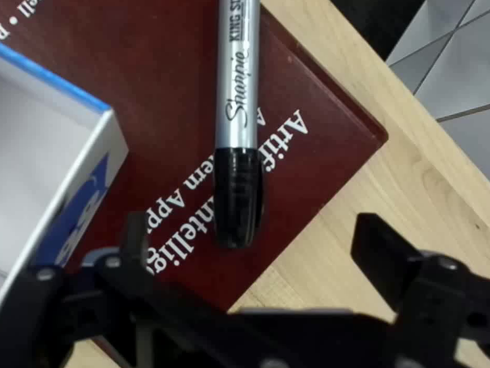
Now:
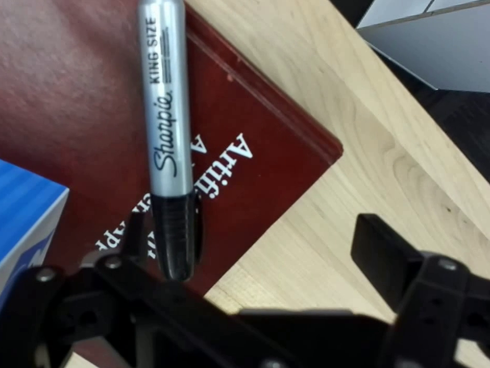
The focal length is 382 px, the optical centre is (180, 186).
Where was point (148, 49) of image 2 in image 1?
[230, 12]
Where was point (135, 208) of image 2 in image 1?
[191, 175]
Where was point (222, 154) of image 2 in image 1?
[280, 128]
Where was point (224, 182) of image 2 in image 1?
[281, 156]
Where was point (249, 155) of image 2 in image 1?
[305, 131]
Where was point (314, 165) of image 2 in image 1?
[361, 146]
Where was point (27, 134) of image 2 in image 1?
[98, 91]
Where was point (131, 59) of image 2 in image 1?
[207, 30]
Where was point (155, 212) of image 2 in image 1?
[220, 166]
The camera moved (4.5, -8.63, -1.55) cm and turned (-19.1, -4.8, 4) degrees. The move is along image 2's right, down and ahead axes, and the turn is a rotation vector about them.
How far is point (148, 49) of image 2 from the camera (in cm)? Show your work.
Match in image 1: (230, 12)
Lens distortion: small
With the camera's turn undone = (230, 12) rotated by (19.1, 4.8, -4) degrees = (260, -188)
Shift in y = -188 - 49 = -237 px
Pixels from centre = -188 - 186 = -374 px
Depth = (focal length * move down - pixels from centre * move ahead) / shift = (382 * (-8.63) - (-374) * (-1.55)) / (-237) = (-3296.66 - 579.7) / (-237) = -3876.36 / (-237) = 16.4 cm
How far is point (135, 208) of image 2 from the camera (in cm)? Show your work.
Match in image 1: (191, 175)
Lens distortion: small
With the camera's turn undone = (191, 175) rotated by (19.1, 4.8, -4) degrees = (220, 39)
Shift in y = 39 - 208 = -169 px
Pixels from centre = 39 - 186 = -147 px
Depth = (focal length * move down - pixels from centre * move ahead) / shift = (382 * (-8.63) - (-147) * (-1.55)) / (-169) = (-3296.66 - 227.85) / (-169) = -3524.51 / (-169) = 20.9 cm
